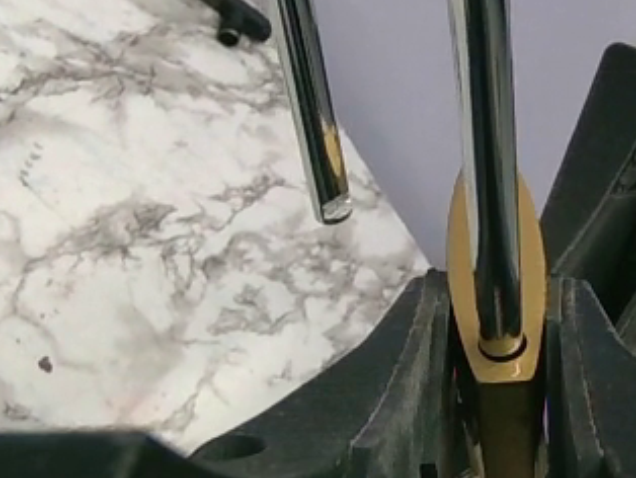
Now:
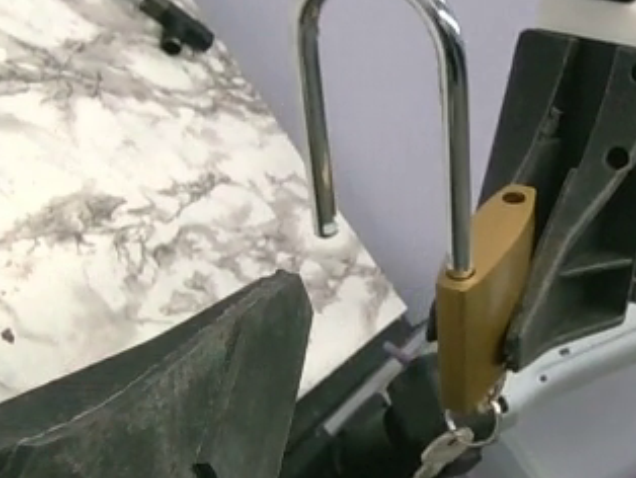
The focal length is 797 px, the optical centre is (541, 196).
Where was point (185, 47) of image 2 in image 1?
[242, 38]
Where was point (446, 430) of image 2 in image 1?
hidden
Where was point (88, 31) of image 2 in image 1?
[142, 22]
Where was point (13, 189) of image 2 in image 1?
[57, 199]
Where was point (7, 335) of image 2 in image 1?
[44, 364]
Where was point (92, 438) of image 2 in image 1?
on the gripper
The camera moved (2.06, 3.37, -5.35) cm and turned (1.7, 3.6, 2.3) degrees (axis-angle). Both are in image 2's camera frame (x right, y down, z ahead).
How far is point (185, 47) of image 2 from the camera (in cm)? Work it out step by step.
Match in image 1: (242, 38)
Lens distortion: small
Corrected for the turn = (242, 38) rotated by (-1.7, -3.6, -2.3) degrees = (179, 72)
Shift in y = 72 - 47 = 25 px
Pixels from centre = 72 - 196 = -124 px
Depth = (focal length * move down - pixels from centre * move ahead) / shift = (797 * 3.37 - (-124) * (-5.35)) / 25 = (2685.89 - 663.4) / 25 = 2022.49 / 25 = 80.9 cm
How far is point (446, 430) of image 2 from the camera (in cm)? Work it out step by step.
Match in image 1: hidden, so can't triangulate
Depth ~ 57.0 cm
